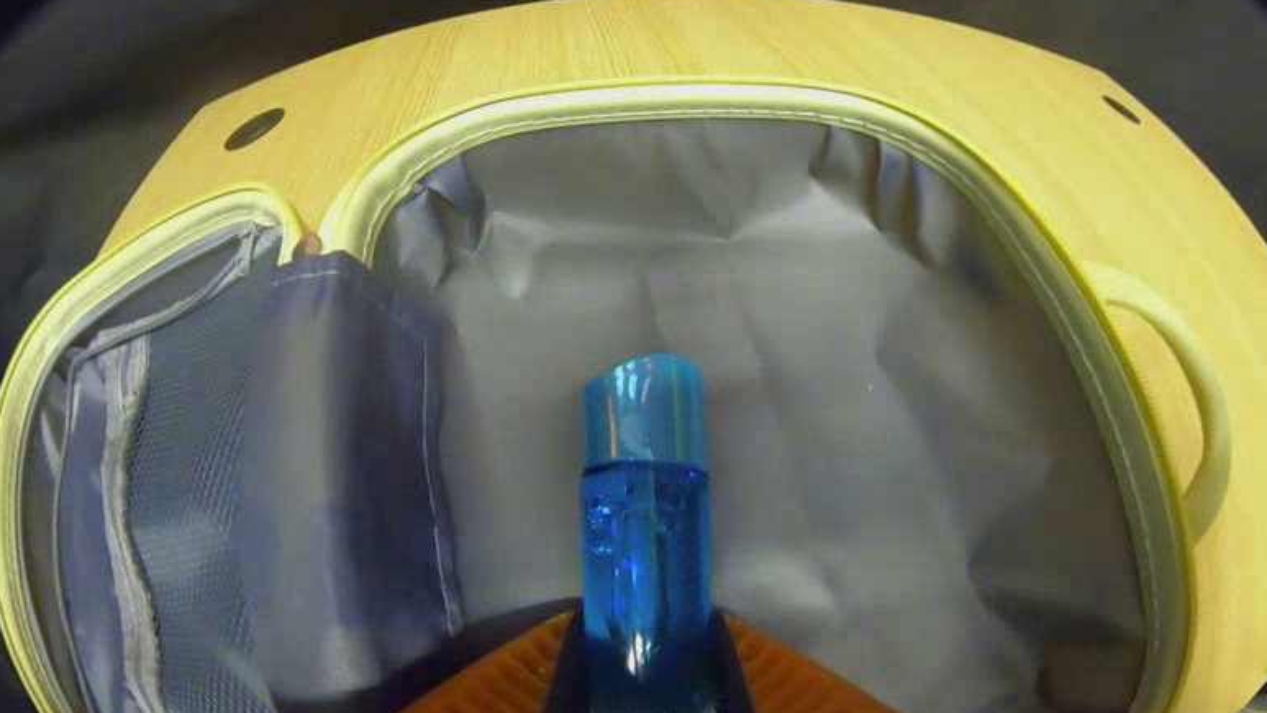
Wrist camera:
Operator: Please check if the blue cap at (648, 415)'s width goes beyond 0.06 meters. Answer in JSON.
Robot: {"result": false}
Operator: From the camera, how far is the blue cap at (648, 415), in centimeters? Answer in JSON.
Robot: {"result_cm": 14.0}
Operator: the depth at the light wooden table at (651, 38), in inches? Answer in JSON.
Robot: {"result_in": 12.1}
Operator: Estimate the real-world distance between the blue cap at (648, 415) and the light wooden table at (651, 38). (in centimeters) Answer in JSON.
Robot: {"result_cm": 35.9}
